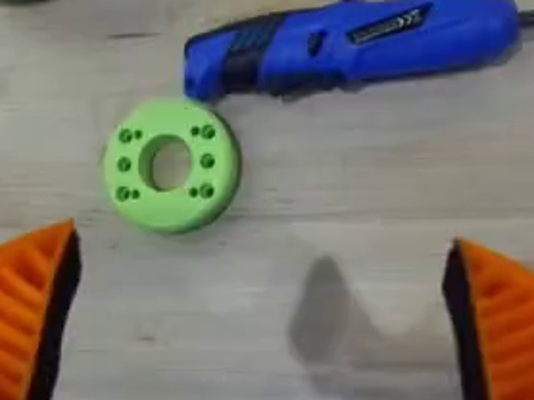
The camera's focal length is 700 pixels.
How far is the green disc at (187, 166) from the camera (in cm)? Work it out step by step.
Physical size ≈ 9.2 cm
Opposite edges: (102, 166), (239, 166)
Size in pixels = 239 − 102 = 137 px
Depth = focal length × physical size / size in pixels = 700 × 9.2 / 137 = 47.0 cm
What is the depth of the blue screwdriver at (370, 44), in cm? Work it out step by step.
Physical size ≈ 4.7 cm
Opposite edges: (364, 1), (376, 79)
Size in pixels = √((376 − 364)² + (79 − 1)²) = 79 px
Depth = focal length × physical size / size in pixels = 700 × 4.7 / 79 = 41.6 cm
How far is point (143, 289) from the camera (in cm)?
46.8
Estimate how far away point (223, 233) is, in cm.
46.0
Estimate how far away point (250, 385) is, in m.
0.44
